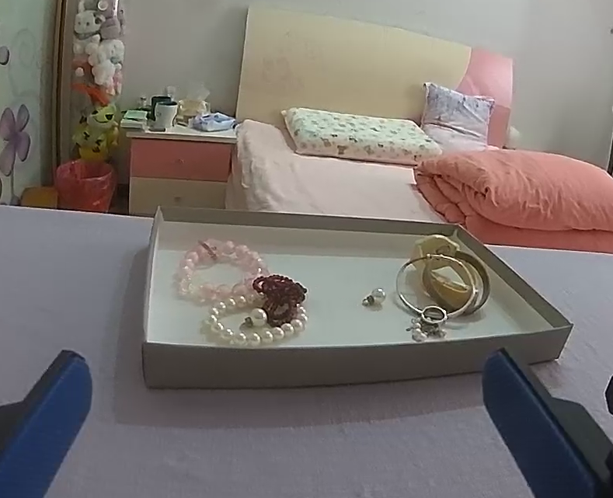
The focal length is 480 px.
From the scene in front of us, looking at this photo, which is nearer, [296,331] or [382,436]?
[382,436]

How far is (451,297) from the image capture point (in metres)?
0.402

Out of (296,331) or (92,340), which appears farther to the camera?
(296,331)

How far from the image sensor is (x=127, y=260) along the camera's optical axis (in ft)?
1.312

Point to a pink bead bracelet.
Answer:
(206, 265)

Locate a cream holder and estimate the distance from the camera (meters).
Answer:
(447, 288), 0.405 meters

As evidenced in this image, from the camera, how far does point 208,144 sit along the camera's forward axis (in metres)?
1.927

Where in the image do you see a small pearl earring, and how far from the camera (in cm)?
[374, 297], 40.1 cm

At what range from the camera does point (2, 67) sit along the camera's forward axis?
130.5cm

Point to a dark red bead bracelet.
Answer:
[280,296]

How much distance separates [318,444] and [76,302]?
0.208 metres

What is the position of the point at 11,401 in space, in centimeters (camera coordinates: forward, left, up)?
(23.1, 17.1, -9.2)

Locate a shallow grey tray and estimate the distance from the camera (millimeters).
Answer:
[353,366], 294 millimeters

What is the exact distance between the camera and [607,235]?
1377 millimetres

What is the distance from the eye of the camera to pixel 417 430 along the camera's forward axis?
0.900 ft

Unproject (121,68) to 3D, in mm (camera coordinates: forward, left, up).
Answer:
(1891, 814, 791)

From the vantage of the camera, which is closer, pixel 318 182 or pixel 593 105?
pixel 318 182

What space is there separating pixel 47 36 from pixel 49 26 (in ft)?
0.184

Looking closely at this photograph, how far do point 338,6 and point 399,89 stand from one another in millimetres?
516

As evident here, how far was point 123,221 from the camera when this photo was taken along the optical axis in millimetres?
466

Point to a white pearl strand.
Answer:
(252, 327)

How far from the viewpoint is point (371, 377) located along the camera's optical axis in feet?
0.998

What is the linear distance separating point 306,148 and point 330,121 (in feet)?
0.874
